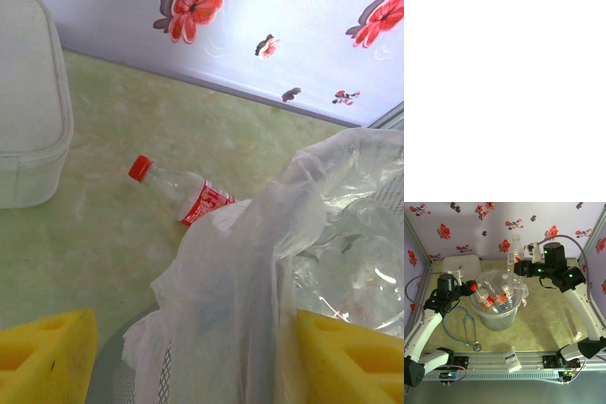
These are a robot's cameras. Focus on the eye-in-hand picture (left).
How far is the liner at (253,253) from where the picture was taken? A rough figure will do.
Close to 4 inches.

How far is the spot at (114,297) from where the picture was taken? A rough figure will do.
Close to 14 inches.

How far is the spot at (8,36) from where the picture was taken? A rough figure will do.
Close to 12 inches.

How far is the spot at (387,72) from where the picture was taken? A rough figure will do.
Close to 27 inches.

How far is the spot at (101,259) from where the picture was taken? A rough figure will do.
Close to 14 inches.

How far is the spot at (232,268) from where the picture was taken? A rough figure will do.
Close to 4 inches.

